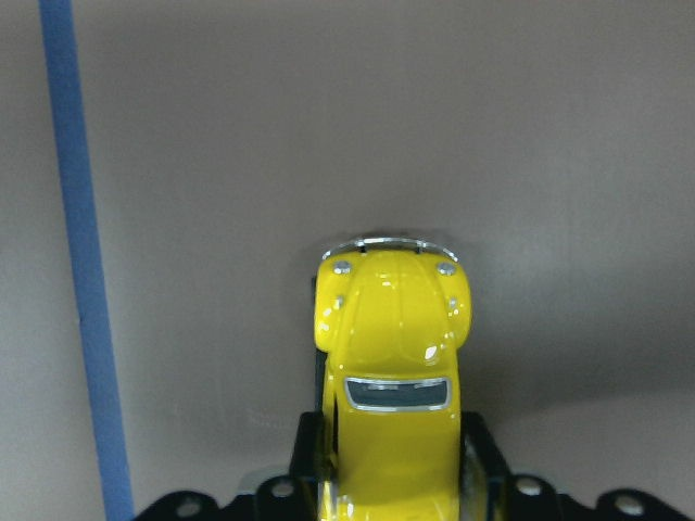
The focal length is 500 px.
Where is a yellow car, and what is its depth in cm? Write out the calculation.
Pixel: (392, 319)
Endpoints: (324, 379), (458, 379)
Apparent size = 458 − 324 = 134 px
Actual size ≈ 3.9 cm
Depth = focal length × actual size / apparent size = 500 × 3.9 / 134 = 14.6 cm
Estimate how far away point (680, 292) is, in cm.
17.1
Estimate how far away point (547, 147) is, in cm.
16.5
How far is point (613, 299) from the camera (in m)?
0.170
